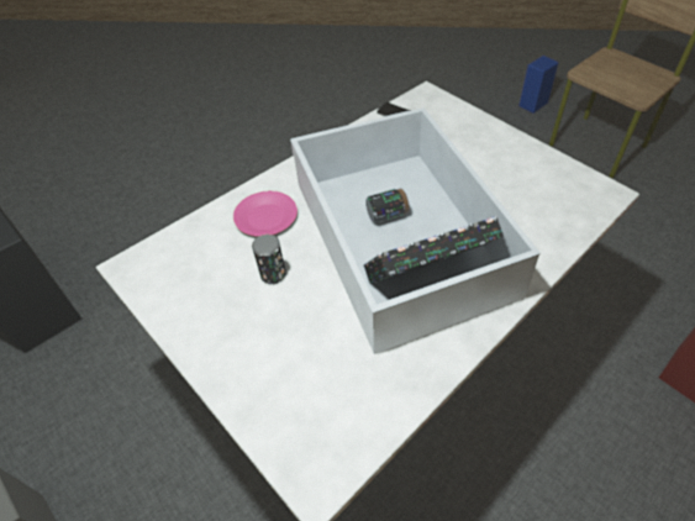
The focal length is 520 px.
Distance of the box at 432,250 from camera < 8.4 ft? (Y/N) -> Y.
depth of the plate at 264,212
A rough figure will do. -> 5 ft.
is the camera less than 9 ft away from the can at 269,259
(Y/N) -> Y.
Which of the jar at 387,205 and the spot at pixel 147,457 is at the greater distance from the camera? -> The spot at pixel 147,457.
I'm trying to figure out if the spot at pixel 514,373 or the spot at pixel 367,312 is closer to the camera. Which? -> The spot at pixel 367,312.
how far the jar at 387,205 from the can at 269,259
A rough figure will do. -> 1 ft.
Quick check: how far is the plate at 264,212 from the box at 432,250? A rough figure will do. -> 2 ft.
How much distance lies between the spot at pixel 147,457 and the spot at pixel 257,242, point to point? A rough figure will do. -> 3 ft.
